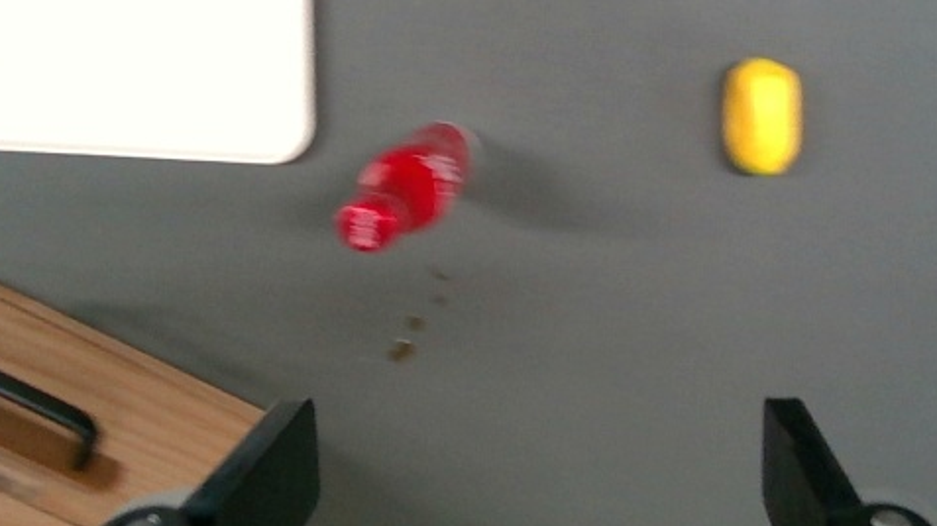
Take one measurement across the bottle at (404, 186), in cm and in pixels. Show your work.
Actual size ≈ 5.0 cm
Edges: (384, 154), (429, 223)
Apparent size = √((429 − 384)² + (223 − 154)²) = 82 px
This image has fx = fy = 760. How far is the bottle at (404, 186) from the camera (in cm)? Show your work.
Depth = focal length × actual size / apparent size = 760 × 5.0 / 82 = 46.3 cm
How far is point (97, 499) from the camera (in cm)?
46.3
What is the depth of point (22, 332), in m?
0.562
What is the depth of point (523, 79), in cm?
55.7
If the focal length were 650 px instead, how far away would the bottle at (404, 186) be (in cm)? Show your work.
Depth = focal length × actual size / apparent size = 650 × 5.0 / 82 = 39.6 cm
